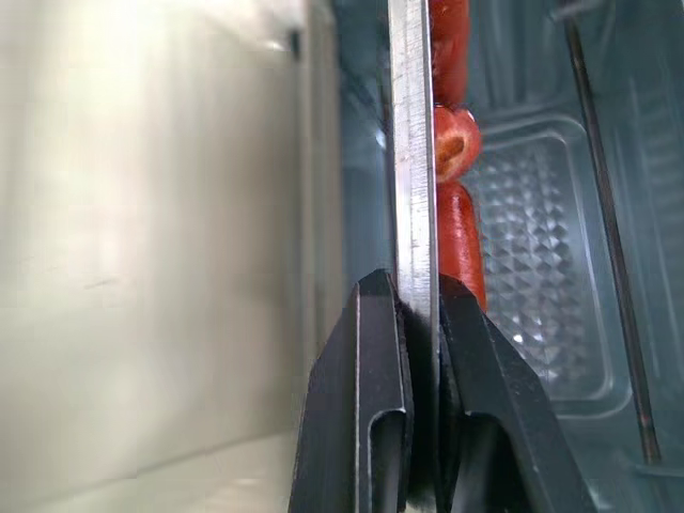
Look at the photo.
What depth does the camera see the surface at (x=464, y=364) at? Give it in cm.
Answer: Approximately 6.3 centimeters.
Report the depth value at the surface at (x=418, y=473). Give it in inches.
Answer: Looks like 2.7 inches.
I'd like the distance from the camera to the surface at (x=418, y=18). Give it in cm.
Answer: 8.3 centimeters.
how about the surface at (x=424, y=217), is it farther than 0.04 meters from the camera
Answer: Yes
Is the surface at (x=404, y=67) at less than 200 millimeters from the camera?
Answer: Yes
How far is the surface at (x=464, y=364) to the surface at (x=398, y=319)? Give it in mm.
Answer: 13 millimeters or so.
